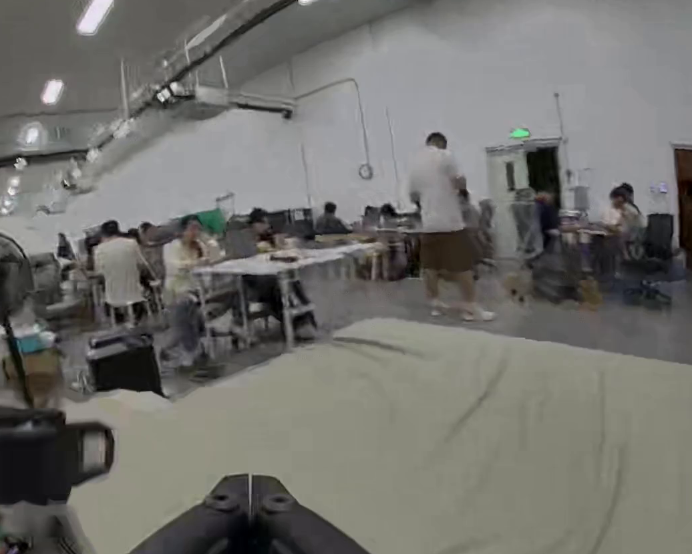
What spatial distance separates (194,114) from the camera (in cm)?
645.5

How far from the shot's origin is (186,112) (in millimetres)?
6311

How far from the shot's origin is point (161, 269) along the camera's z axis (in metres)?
2.935

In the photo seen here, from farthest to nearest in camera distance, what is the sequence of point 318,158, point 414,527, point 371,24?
point 318,158 → point 371,24 → point 414,527

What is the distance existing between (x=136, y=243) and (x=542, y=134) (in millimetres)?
6672

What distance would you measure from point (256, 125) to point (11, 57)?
662.1cm

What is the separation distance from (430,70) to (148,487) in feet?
27.088

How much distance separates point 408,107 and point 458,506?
317.43 inches

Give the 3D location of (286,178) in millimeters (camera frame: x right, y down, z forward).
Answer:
(-1475, -2612, 9815)

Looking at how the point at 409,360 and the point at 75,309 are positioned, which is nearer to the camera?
the point at 409,360

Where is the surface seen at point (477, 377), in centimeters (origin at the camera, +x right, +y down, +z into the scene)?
(40.4, 28.4, 108.2)

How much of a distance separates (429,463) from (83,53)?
8.335 meters

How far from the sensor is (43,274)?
3.652 metres

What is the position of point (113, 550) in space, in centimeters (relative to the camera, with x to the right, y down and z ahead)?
(-36.0, 45.6, 42.9)

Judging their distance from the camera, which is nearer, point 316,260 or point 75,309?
point 316,260

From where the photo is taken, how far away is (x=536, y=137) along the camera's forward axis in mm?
6226

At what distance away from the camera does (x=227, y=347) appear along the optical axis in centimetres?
304.0

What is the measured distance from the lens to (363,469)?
2.291 feet

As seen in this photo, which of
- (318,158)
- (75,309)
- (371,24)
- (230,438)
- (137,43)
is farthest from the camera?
(318,158)

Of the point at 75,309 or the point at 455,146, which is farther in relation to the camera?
the point at 455,146

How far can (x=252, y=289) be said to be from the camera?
10.444ft

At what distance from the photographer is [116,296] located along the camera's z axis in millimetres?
3074

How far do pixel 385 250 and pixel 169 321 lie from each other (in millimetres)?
3780
